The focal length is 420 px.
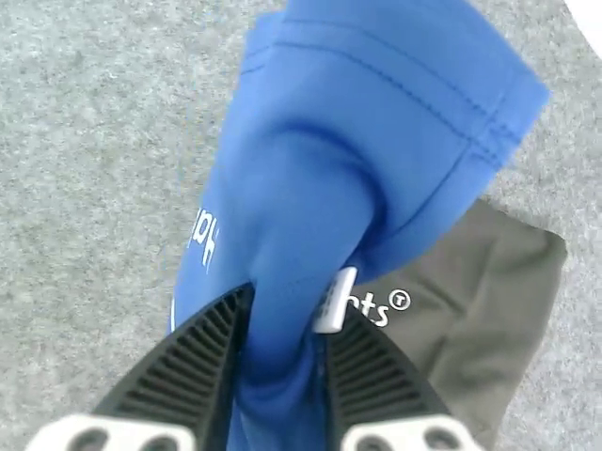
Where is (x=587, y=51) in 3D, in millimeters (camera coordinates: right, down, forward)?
(187, -118, 285)

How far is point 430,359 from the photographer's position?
24.6 cm

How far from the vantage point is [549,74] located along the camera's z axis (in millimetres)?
280

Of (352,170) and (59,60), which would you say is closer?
(352,170)

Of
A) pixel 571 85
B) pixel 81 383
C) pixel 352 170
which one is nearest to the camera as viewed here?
pixel 352 170

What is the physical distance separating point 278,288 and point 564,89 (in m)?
0.270

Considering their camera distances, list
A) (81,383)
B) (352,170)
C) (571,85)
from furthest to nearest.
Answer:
(571,85) > (81,383) > (352,170)

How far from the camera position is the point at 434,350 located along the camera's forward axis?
0.247 m

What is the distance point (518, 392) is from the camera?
264mm

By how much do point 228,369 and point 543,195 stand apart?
250mm

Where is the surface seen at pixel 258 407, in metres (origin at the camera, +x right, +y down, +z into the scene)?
(-0.013, 0.048, 0.113)

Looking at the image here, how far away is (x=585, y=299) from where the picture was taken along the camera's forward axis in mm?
274

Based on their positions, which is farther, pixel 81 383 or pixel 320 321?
pixel 81 383

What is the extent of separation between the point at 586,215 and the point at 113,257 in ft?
0.969

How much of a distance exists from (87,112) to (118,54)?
0.131ft

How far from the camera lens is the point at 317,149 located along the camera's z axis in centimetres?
10.0

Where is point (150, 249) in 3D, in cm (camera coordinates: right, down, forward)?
(-9.1, 1.3, 24.4)

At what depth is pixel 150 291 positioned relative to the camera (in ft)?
0.793

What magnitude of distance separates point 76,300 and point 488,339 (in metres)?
0.236

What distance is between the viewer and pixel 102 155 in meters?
0.245

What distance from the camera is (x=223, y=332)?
0.108 metres
